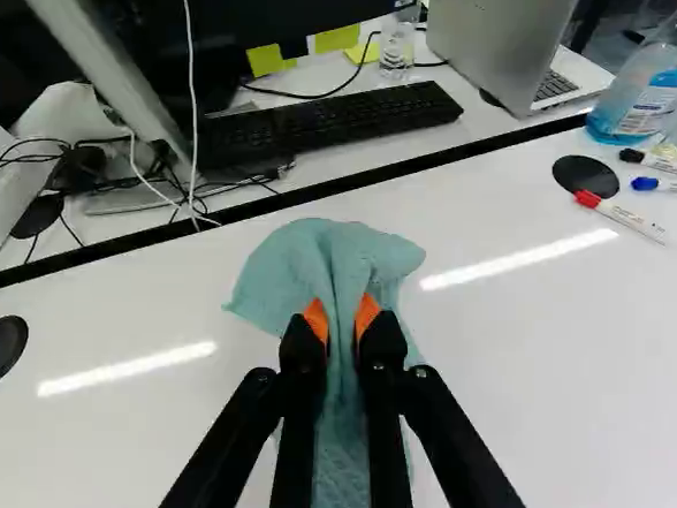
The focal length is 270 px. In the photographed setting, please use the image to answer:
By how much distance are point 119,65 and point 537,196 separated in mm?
518

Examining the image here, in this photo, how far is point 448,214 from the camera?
0.381 metres

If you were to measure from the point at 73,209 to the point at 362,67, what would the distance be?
23.49 inches

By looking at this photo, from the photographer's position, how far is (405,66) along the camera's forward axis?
20.96 inches

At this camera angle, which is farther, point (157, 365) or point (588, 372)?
point (157, 365)

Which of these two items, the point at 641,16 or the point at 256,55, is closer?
the point at 256,55

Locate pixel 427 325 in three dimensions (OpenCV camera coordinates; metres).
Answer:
(0.100, 0.080, 0.304)

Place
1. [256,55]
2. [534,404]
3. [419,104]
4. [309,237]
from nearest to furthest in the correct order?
[309,237] < [534,404] < [256,55] < [419,104]

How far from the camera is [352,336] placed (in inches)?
5.49

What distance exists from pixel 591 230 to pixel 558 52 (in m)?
0.443

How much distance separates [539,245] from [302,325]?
0.346 meters

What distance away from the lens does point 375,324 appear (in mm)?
139

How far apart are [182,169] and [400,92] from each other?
389 millimetres

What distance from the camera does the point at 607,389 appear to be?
0.836 feet

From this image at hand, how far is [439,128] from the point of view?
0.469 meters

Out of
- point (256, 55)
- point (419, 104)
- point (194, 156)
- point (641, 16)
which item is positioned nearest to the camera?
point (194, 156)

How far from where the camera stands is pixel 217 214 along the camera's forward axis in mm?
417

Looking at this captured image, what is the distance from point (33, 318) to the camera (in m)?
0.349

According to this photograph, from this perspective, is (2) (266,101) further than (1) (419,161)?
Yes

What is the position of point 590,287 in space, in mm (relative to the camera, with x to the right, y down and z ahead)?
(292, 39, 309)

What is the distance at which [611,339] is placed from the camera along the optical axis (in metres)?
0.278

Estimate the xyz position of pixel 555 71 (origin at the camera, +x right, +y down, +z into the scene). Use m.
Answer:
(0.401, -0.336, 0.495)

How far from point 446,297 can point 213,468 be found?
0.938ft
